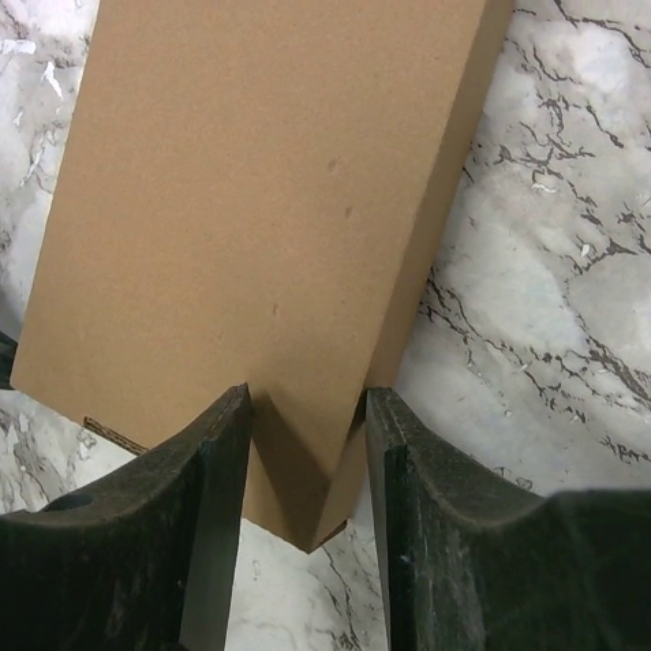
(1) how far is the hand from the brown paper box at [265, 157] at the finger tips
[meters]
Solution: 0.068
